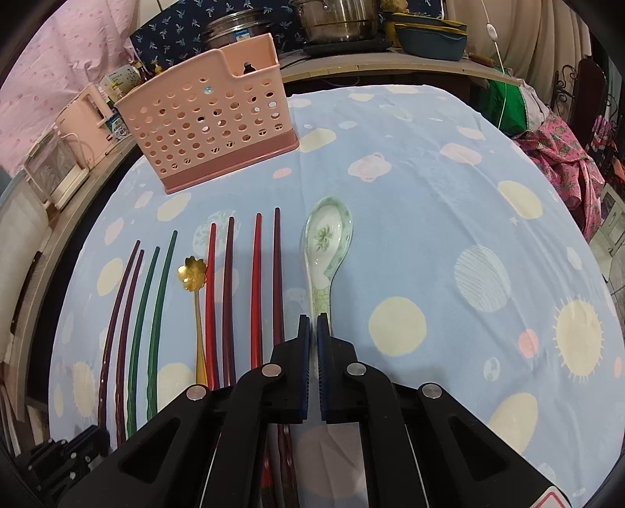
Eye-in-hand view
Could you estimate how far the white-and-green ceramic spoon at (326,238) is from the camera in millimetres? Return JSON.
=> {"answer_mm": 173}
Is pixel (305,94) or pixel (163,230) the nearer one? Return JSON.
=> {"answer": "pixel (163,230)"}
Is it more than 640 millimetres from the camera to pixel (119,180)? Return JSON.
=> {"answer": false}
